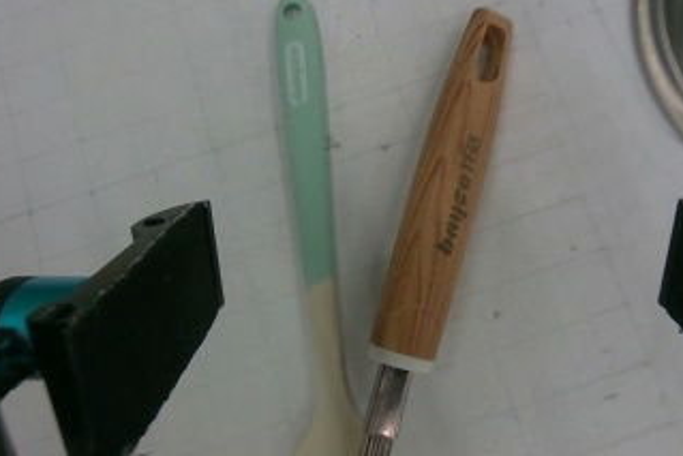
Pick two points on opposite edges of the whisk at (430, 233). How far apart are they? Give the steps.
Real size ≈ 2.0 cm
Endpoints: (401, 226), (465, 243)
Size in pixels = √((465 - 401)² + (243 - 226)²) = 66 px
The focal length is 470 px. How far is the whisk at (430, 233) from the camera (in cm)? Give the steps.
Distance from the camera = focal length · real size / size in pixels = 470 · 2.0 / 66 = 14.2 cm
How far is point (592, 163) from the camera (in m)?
0.16
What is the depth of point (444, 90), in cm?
15.6
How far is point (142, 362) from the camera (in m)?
0.07
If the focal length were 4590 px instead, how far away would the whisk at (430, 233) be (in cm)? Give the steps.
Distance from the camera = focal length · real size / size in pixels = 4590 · 2.0 / 66 = 139.1 cm
